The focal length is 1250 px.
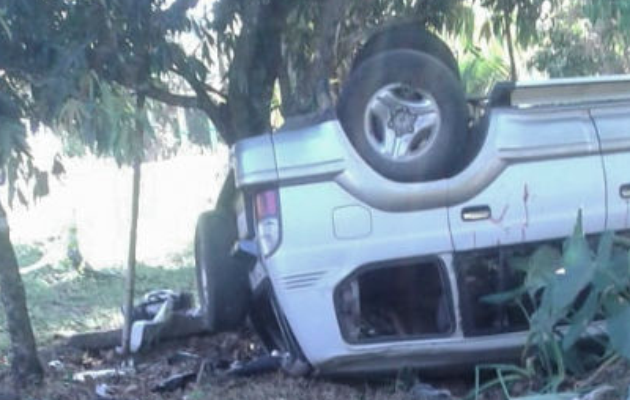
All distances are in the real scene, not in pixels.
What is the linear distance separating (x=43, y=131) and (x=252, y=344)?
259 cm

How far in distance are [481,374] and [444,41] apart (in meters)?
2.85

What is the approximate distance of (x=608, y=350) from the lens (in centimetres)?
721

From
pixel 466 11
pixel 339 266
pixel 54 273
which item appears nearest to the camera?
pixel 339 266

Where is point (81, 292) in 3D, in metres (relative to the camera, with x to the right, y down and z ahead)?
(-2.32, 0.92, 12.61)

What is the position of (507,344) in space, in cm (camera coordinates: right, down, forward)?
(115, 86, 746)

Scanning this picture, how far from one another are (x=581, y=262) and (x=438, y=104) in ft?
4.87

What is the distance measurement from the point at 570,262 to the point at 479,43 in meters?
4.36

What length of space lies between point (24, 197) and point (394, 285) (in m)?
2.27

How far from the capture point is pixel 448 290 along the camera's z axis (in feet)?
24.1

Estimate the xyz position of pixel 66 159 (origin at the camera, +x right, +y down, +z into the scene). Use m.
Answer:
(-1.51, -0.24, 7.69)

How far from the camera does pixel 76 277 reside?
1296 cm

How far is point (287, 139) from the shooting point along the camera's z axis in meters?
7.38

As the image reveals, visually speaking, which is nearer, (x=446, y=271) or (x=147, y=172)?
(x=446, y=271)

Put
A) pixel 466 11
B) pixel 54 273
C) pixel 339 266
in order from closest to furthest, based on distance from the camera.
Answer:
pixel 339 266 < pixel 466 11 < pixel 54 273

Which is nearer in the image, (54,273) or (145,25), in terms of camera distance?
(145,25)

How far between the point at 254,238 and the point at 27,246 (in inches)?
189

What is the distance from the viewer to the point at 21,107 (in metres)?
7.41

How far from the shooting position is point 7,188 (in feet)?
24.4

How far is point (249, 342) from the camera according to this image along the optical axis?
9351 millimetres

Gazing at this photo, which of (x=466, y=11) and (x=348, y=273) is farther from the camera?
(x=466, y=11)

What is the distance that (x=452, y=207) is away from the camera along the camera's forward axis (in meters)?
7.29

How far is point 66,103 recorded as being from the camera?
289 inches
